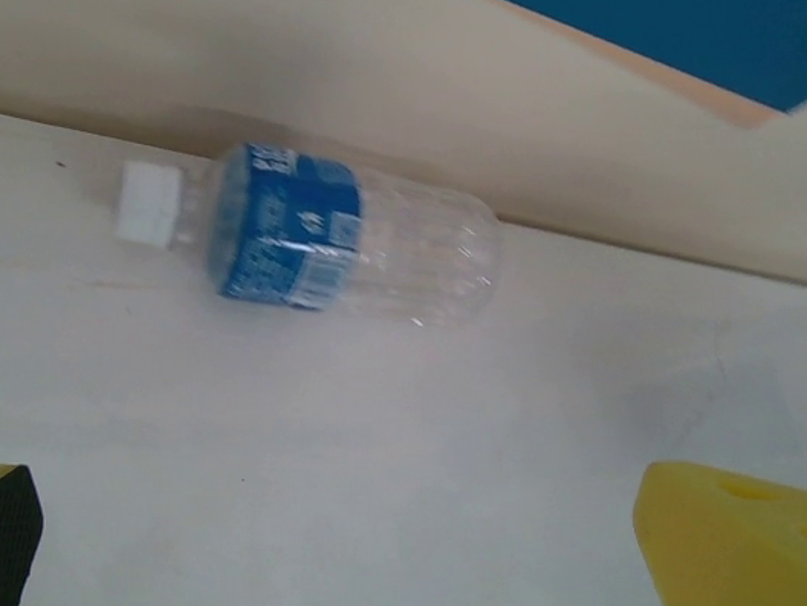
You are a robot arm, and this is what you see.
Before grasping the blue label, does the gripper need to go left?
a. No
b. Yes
b
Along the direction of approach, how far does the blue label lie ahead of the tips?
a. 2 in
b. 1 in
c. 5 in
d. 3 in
c
